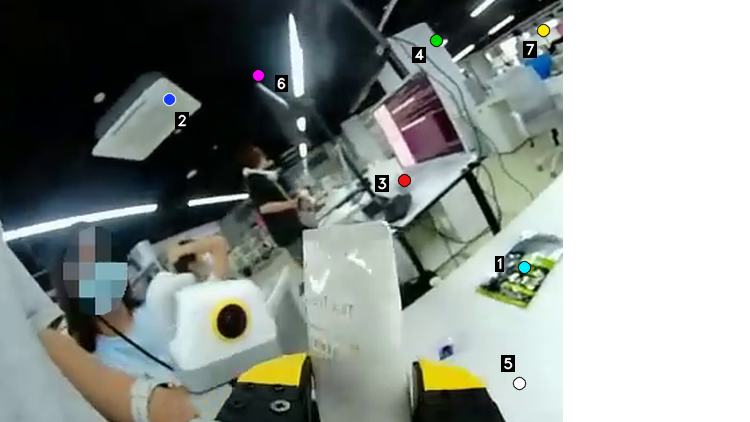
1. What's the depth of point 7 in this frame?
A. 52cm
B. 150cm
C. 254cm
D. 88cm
C.
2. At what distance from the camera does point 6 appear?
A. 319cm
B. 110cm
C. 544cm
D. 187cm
A.
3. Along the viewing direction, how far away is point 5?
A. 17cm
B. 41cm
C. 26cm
A.
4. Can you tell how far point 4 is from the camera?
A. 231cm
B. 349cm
B.
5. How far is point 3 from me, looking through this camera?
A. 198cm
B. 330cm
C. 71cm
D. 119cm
C.
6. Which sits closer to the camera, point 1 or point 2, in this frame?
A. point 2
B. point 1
B.
